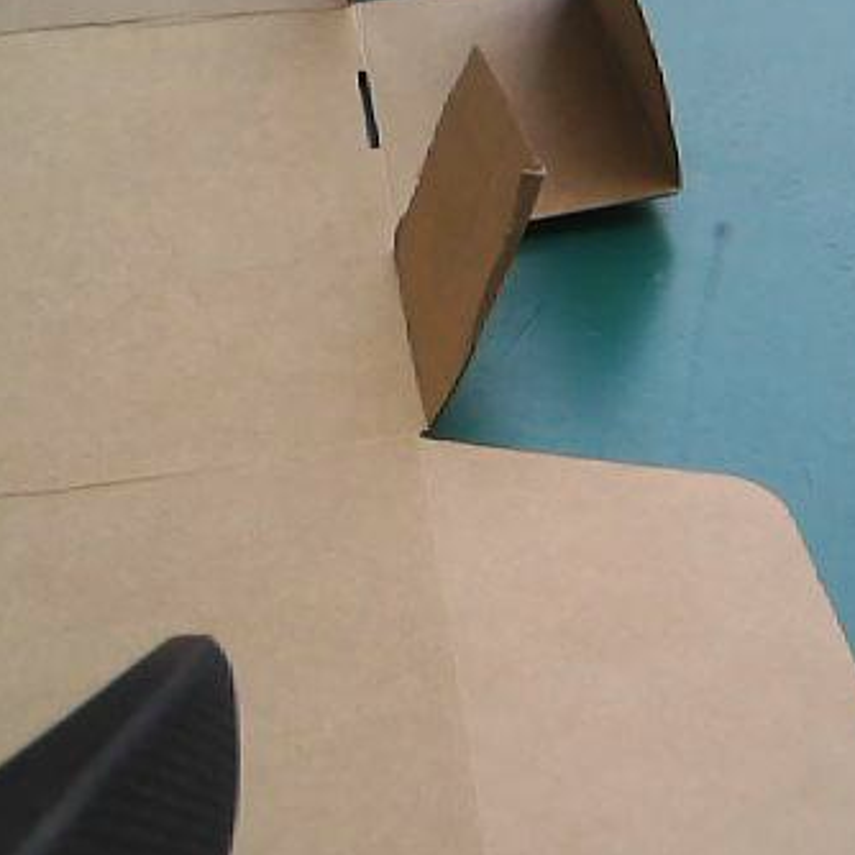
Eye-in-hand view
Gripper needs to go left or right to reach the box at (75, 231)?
left
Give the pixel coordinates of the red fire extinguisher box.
Red fire extinguisher box not visible.
